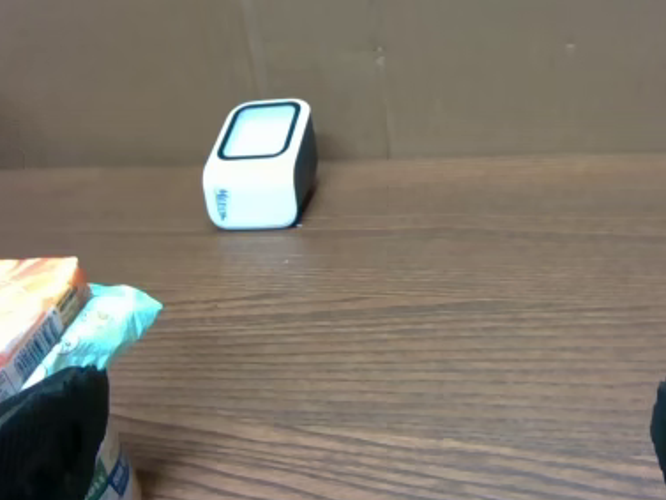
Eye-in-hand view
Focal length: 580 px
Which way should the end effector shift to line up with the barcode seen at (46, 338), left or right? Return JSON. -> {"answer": "left"}
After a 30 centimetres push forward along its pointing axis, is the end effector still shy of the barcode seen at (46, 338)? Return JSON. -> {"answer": false}
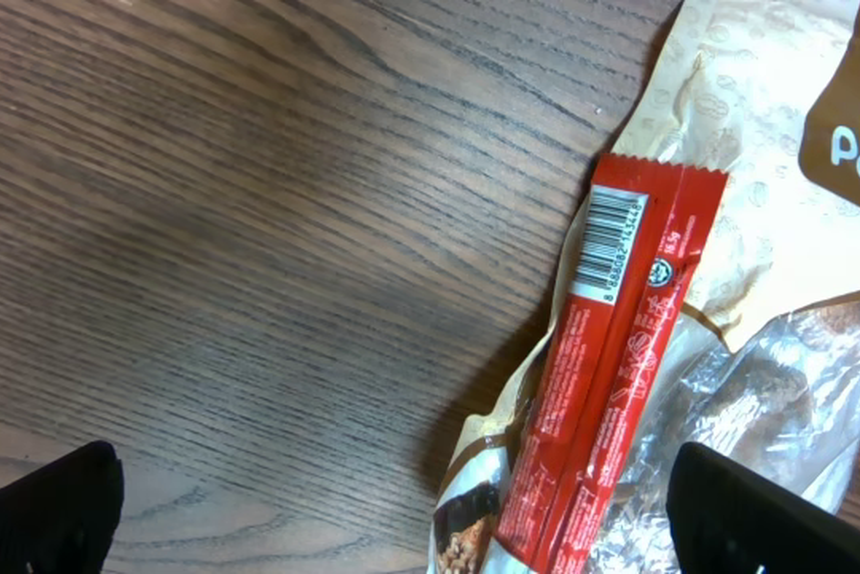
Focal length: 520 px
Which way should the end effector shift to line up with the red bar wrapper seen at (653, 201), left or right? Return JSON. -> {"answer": "right"}
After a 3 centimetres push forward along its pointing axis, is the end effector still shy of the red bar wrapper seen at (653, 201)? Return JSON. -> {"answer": true}
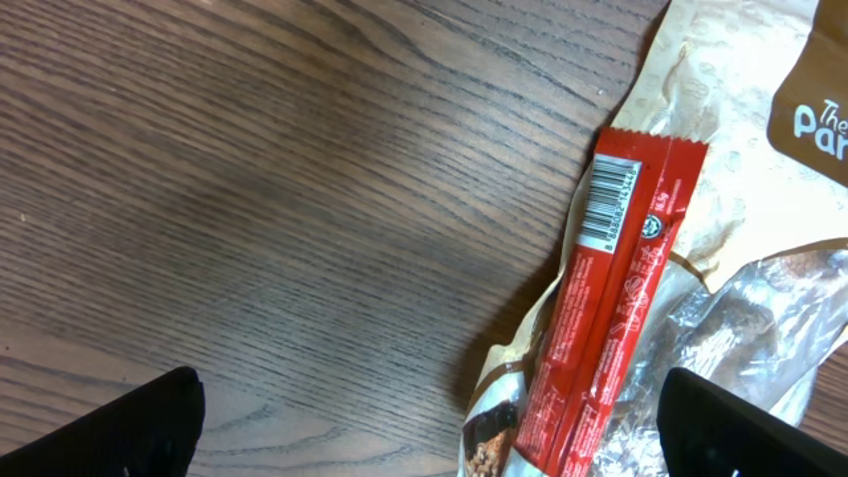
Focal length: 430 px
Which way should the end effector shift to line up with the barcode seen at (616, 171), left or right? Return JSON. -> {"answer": "right"}
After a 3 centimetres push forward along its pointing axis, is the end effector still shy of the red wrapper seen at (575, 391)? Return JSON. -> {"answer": true}
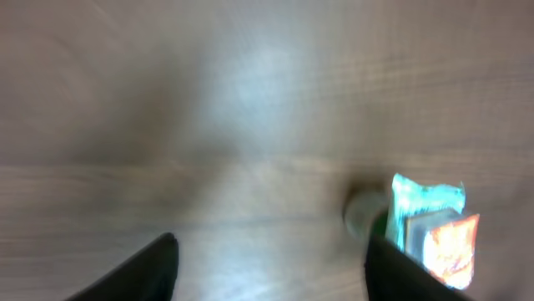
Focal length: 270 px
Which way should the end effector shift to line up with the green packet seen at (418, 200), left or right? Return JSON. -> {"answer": "right"}
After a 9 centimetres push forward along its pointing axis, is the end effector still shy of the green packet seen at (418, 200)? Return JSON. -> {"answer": true}
